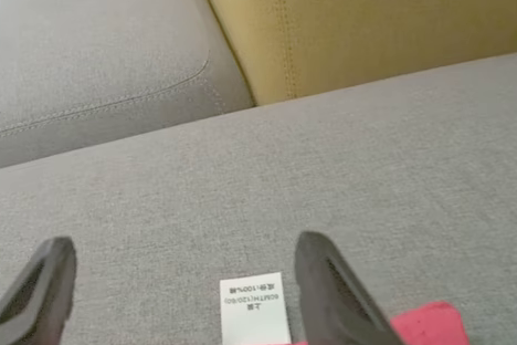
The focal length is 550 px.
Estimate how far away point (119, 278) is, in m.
0.260
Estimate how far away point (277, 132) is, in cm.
35.6
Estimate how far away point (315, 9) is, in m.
0.477
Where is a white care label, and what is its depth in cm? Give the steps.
Pixel: (253, 295)
Opposite edges: (221, 313), (285, 307)
Span in pixels = sqrt((285 - 221)^2 + (313 - 307)^2) = 64 px
True span: about 2.6 cm
Distance = focal length * true span / span in pixels = 550 * 2.6 / 64 = 22.3 cm
